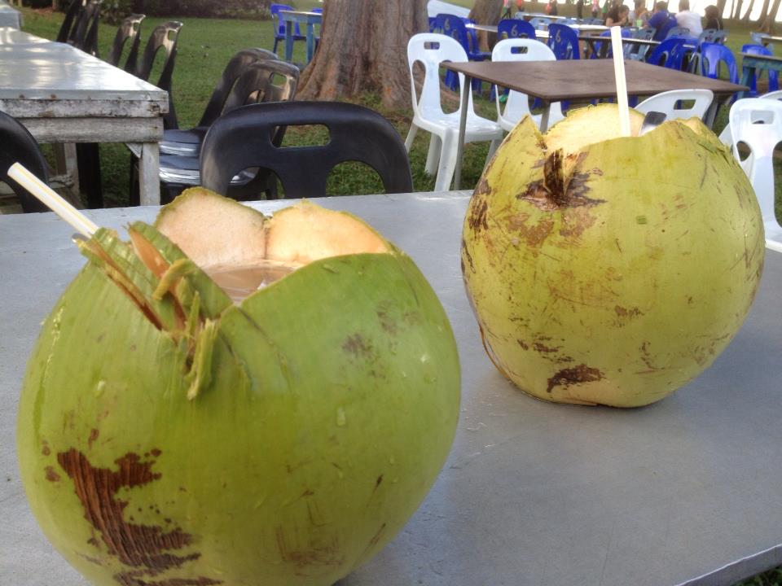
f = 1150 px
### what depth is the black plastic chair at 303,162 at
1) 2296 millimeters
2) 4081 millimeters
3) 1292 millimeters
1

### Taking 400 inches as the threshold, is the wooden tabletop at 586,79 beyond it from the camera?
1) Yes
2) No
2

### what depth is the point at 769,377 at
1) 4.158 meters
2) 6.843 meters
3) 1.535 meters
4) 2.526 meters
3

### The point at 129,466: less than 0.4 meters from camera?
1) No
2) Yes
1

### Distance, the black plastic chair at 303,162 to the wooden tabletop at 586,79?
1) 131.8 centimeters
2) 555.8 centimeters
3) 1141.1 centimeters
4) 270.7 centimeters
4

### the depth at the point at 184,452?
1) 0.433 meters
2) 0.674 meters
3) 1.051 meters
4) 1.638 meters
3

